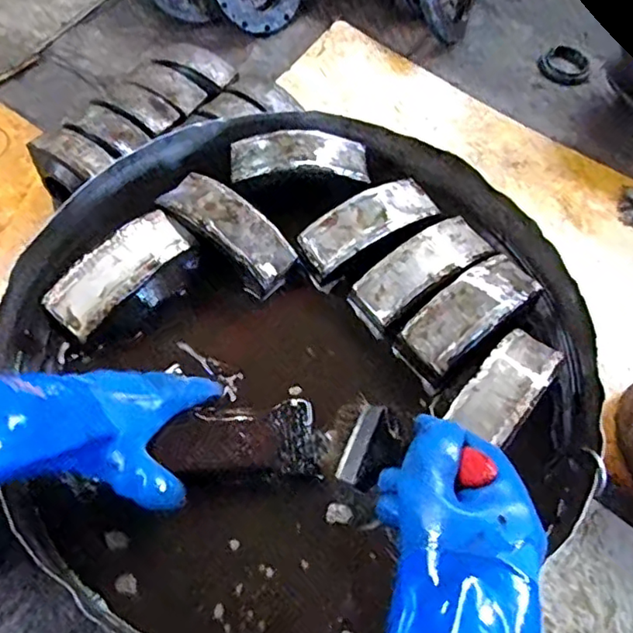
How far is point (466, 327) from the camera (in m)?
0.58
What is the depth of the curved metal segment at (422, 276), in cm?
63.9
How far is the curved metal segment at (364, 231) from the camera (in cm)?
66.0
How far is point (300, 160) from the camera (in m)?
0.66
